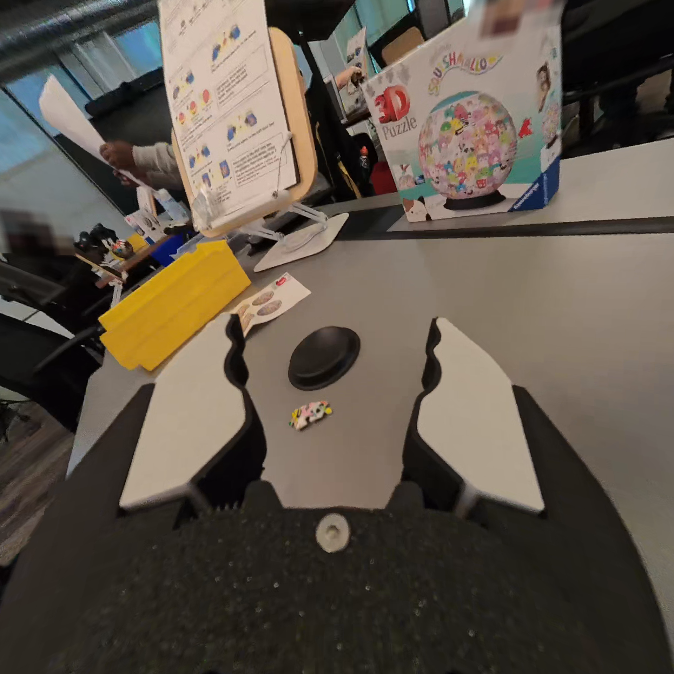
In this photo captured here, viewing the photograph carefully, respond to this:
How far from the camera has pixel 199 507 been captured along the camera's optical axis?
61mm

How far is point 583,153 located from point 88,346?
2.953 m

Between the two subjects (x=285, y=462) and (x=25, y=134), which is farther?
(x=25, y=134)

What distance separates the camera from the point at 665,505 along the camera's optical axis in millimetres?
127

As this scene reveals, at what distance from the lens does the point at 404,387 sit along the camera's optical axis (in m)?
0.241

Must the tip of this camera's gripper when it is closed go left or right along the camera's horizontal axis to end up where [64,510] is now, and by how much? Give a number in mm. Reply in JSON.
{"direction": "left", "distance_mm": 53}

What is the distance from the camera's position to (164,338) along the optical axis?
53.5cm

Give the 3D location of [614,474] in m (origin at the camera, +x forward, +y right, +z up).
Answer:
(0.142, 0.140, -0.069)

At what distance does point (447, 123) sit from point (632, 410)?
337mm

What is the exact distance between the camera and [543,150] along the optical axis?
292 mm

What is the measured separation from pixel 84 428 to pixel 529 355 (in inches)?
26.51

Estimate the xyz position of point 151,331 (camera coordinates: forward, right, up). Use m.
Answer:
(0.516, -0.339, 0.009)

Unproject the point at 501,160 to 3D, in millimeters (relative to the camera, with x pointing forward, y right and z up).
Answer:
(319, 185, 200)

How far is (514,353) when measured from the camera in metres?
0.215

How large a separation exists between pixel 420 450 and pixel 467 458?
0.010m

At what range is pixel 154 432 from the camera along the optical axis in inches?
2.76

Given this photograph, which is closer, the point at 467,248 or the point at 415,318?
the point at 415,318

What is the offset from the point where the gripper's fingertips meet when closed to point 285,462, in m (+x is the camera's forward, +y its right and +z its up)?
(0.100, -0.043, -0.118)

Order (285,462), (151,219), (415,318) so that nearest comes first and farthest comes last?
(285,462), (415,318), (151,219)

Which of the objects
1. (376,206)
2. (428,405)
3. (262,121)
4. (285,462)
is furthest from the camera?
(376,206)

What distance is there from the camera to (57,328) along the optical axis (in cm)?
346.3

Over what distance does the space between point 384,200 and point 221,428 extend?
63.8 centimetres

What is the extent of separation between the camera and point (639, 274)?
212 millimetres

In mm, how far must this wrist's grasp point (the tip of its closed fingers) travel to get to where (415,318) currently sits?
174

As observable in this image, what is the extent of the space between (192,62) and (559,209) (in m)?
0.660

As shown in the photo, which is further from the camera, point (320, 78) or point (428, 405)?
point (320, 78)

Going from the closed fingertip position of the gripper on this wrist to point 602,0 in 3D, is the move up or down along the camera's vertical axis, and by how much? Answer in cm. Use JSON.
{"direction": "up", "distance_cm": 115.3}
